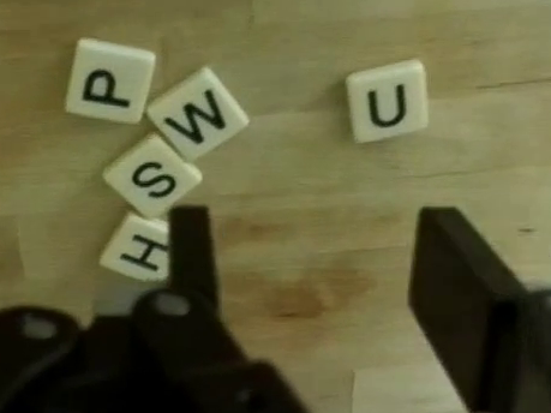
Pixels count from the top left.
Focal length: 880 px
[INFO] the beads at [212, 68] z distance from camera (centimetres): No beads in this image.
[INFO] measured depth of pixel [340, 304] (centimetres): 26
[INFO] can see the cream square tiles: Yes.
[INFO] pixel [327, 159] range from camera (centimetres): 23
